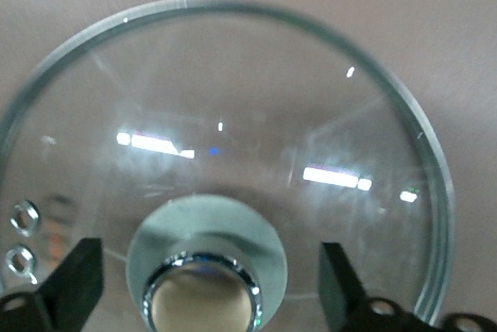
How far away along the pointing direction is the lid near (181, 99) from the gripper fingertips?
0.049 m

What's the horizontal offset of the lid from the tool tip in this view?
0.018 m to the left

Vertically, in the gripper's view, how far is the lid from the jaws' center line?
0.064 m up

